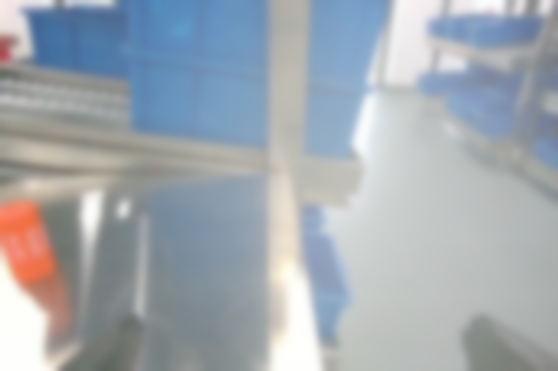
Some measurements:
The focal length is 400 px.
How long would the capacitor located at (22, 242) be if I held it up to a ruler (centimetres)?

9.3

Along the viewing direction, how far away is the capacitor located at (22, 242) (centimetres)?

43.5

